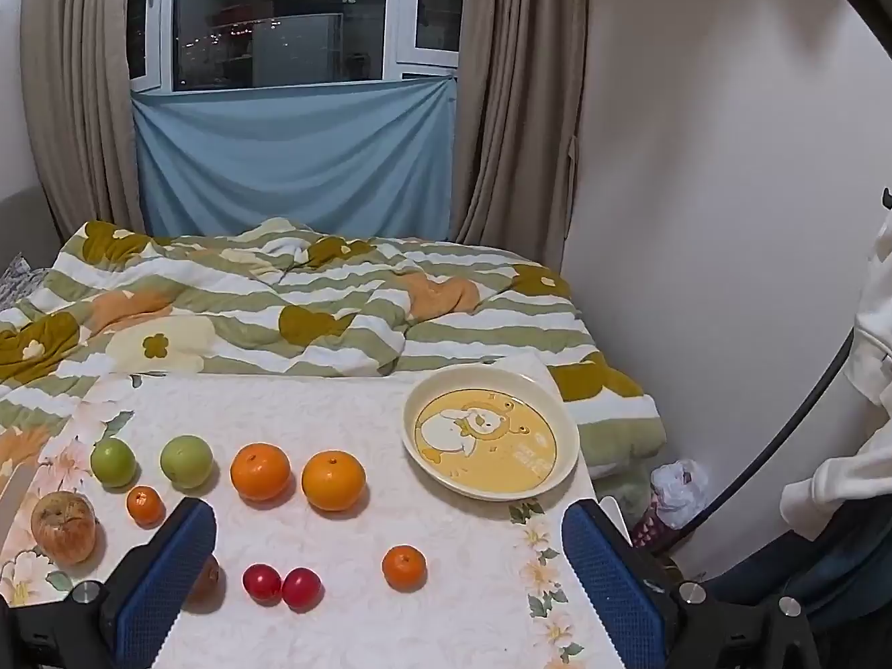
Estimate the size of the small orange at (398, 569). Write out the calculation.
Physical size ≈ 3.7 cm
Opposite edges: (382, 573), (427, 564)
Size in the image = sqrt((427 - 382)^2 + (573 - 564)^2) = 46 px
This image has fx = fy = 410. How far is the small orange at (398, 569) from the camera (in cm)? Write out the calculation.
Depth = focal length * physical size / size in the image = 410 * 3.7 / 46 = 33.0 cm
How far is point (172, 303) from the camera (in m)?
0.980
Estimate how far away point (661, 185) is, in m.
0.778
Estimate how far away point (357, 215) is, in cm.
157.8
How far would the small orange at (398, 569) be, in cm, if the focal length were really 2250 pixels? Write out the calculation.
Depth = focal length * physical size / size in the image = 2250 * 3.7 / 46 = 181.0 cm
